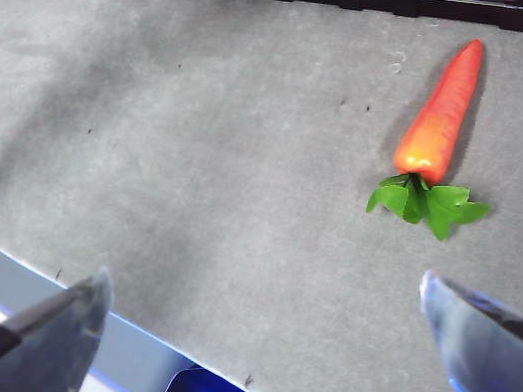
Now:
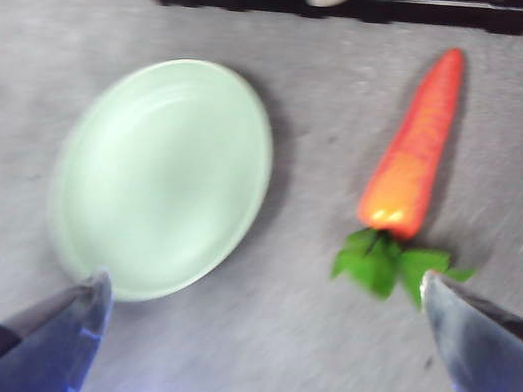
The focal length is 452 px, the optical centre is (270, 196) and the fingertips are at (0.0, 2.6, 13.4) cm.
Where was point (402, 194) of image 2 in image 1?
[432, 144]
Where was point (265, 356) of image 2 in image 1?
[300, 280]
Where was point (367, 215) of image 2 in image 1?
[402, 160]
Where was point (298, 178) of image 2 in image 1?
[336, 138]
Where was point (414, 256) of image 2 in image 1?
[441, 191]
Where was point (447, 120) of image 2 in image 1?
[469, 93]
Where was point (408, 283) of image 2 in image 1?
[432, 220]
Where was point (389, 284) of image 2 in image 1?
[417, 217]
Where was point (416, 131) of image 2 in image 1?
[445, 97]
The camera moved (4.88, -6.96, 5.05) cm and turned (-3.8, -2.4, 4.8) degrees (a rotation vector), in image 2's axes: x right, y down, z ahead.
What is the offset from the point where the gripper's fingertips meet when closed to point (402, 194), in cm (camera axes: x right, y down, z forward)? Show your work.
In image 1: (432, 144)
Lens distortion: small
Corrected for the turn = (432, 144) rotated by (3.8, 2.4, -4.8) degrees = (449, 98)
Parallax in y = 98 - 194 = -96 px
Pixels from centre = 98 - 196 = -98 px
Depth = (focal length * move down - pixels from centre * move ahead) / parallax = (452 * (-6.96) - (-98) * 5.05) / (-96) = (-3145.92 - (-494.9)) / (-96) = -2651.02 / (-96) = 27.6 cm
Right of the camera = (x - centre x) * depth / focal length = (402 - 270) * 27.6 / 452 = 8.1 cm
Down from the camera = (y - centre y) * depth / focal length = (194 - 196) * 27.6 / 452 = -0.1 cm
From the fingertips = (right, down, depth) - fingertips = (8.1, -0.1, 27.6) - (0.0, 2.6, 13.4) = (8.1, -2.7, 14.2) cm
Between the fingers? no
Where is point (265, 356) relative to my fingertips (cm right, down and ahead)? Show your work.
In image 1: (300, 280)
Lens distortion: small
Corrected for the turn = (300, 280) rotated by (3.8, 2.4, -4.8) degrees = (324, 246)
Parallax in y = 246 - 356 = -110 px
Pixels from centre = 246 - 196 = 50 px
Depth = (focal length * move down - pixels from centre * move ahead) / parallax = (452 * (-6.96) - 50 * 5.05) / (-110) = (-3145.92 - 252.5) / (-110) = -3398.42 / (-110) = 30.9 cm
Right of the camera = (x - centre x) * depth / focal length = (265 - 270) * 30.9 / 452 = -0.3 cm
Down from the camera = (y - centre y) * depth / focal length = (356 - 196) * 30.9 / 452 = 10.9 cm
From the fingertips = (right, down, depth) - fingertips = (-0.3, 10.9, 30.9) - (0.0, 2.6, 13.4) = (-0.3, 8.3, 17.5) cm
Between the fingers? no
